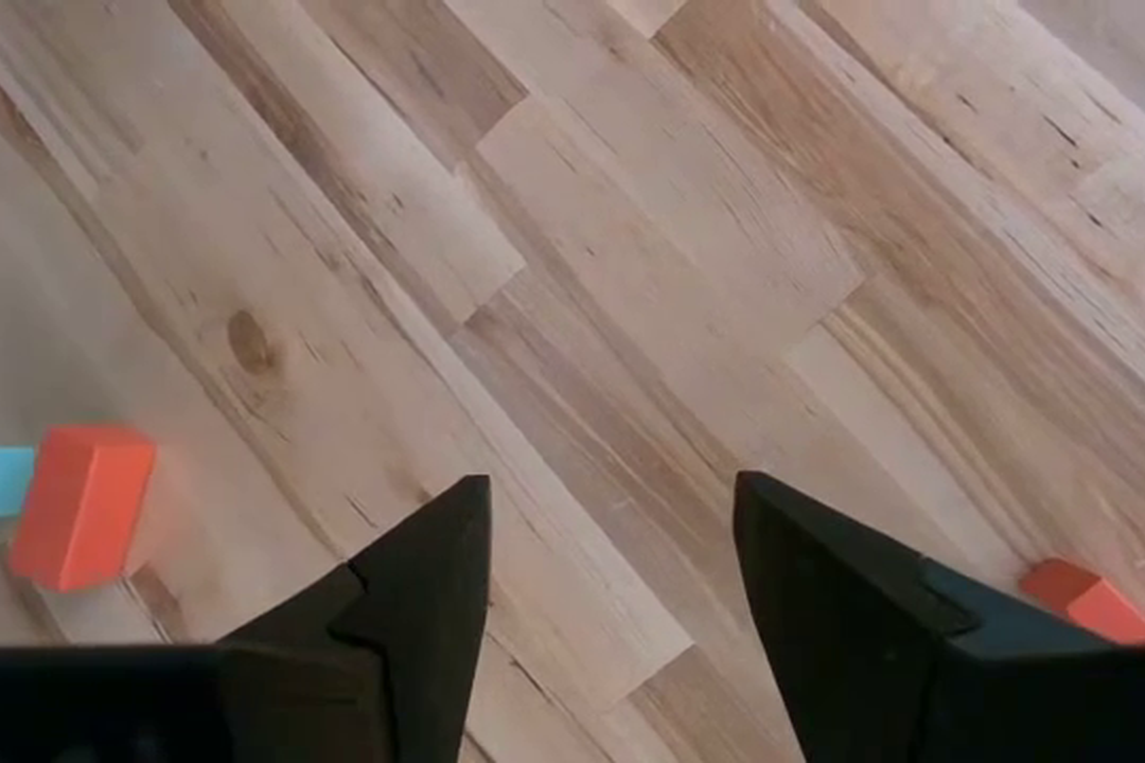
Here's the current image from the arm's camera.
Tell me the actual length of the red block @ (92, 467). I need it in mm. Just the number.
67
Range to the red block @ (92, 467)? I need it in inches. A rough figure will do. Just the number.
11
